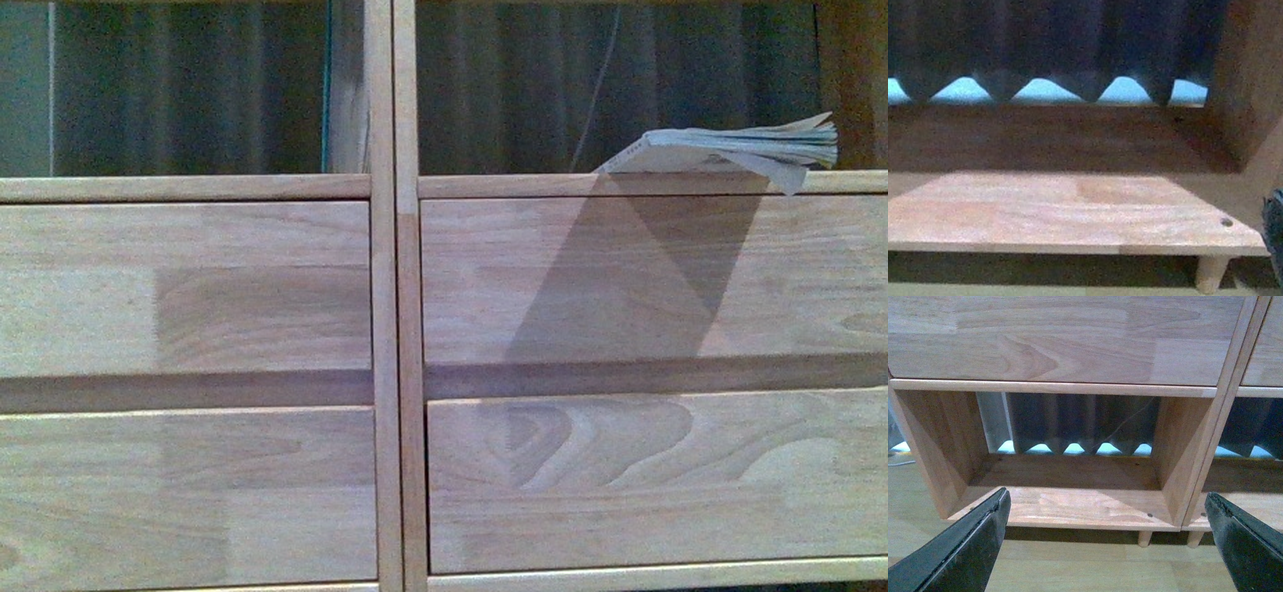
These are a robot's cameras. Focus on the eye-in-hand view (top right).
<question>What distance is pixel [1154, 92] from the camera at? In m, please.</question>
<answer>Its depth is about 0.843 m.</answer>
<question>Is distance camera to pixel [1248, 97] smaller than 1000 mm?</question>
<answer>yes</answer>
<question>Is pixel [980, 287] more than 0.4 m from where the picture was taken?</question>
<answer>yes</answer>
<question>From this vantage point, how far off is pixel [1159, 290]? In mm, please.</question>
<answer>769 mm from the camera.</answer>
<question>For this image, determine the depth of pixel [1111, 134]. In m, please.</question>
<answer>Roughly 0.813 m.</answer>
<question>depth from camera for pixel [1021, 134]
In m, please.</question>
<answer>Maybe 0.791 m.</answer>
